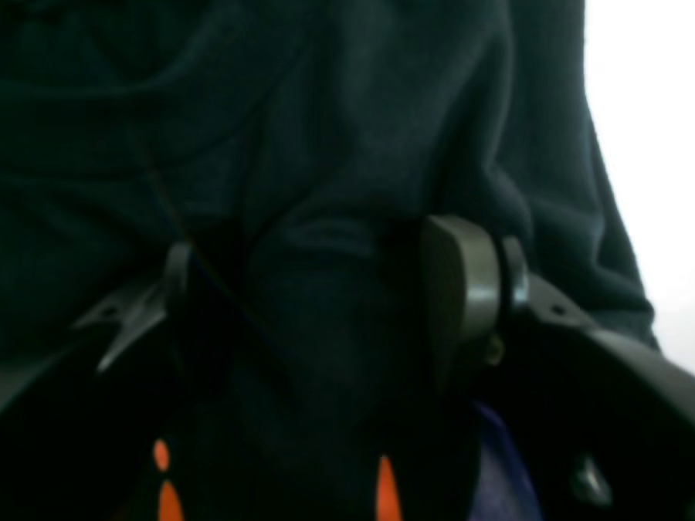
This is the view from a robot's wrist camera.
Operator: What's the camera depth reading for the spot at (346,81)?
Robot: 10.3 cm.
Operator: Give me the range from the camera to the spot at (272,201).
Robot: 10.6 cm.
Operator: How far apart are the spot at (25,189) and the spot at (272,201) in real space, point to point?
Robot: 6.1 cm.
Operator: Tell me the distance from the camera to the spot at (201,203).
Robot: 10.5 cm.
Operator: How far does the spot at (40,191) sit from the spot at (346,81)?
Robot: 8.0 cm.
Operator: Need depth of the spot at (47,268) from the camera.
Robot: 10.1 cm.
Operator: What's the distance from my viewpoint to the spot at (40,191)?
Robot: 10.2 cm.
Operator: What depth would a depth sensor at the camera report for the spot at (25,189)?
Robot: 10.2 cm.
